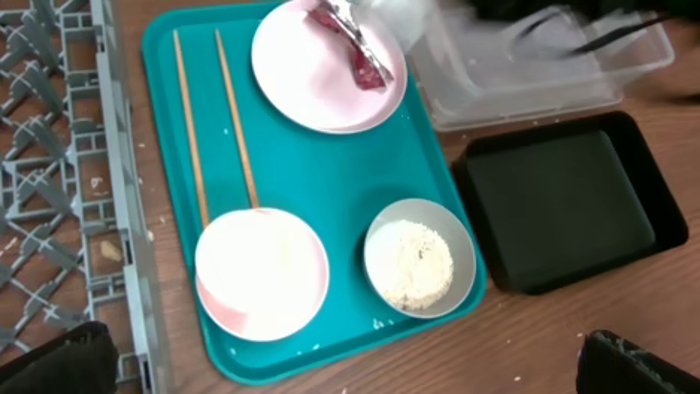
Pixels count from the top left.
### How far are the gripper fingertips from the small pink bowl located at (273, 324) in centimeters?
35.5 centimeters.

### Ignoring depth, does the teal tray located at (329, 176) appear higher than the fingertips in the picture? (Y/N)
Y.

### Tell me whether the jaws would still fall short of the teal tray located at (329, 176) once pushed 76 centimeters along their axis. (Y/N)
N.

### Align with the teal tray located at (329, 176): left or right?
Left.

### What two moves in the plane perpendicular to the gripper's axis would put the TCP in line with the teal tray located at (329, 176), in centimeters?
2.3 centimeters to the left, then 16.6 centimeters down.

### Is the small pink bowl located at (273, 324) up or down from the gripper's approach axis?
Down.

